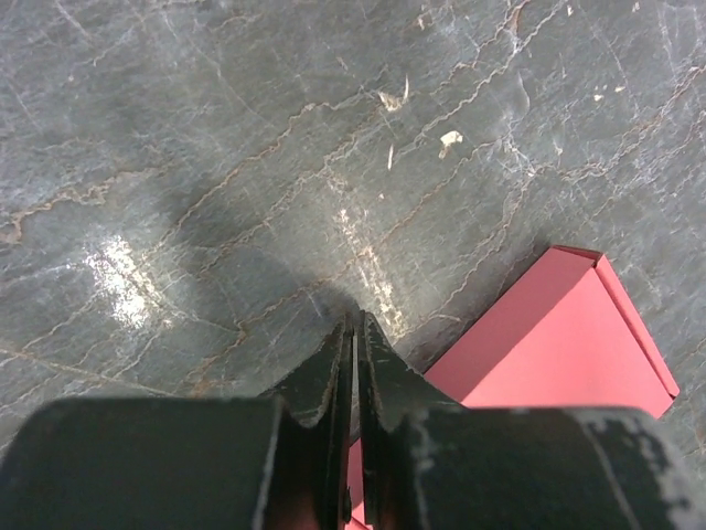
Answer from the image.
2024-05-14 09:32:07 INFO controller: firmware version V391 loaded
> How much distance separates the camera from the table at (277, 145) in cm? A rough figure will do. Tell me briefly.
The z-distance from the camera to the table at (277, 145) is 13 centimetres.
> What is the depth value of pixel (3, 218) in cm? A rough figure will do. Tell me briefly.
Relative to the camera, pixel (3, 218) sits at a depth of 11 centimetres.
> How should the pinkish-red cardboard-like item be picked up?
Grip it gently by its edges so that it doesn't get crushed or creased.
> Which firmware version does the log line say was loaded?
V391
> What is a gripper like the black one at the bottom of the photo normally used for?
Grasping and moving objects
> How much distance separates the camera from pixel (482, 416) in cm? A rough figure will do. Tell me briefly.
The distance from the camera to pixel (482, 416) is 4 centimetres.
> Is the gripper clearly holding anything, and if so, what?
No, nothing is clearly held.
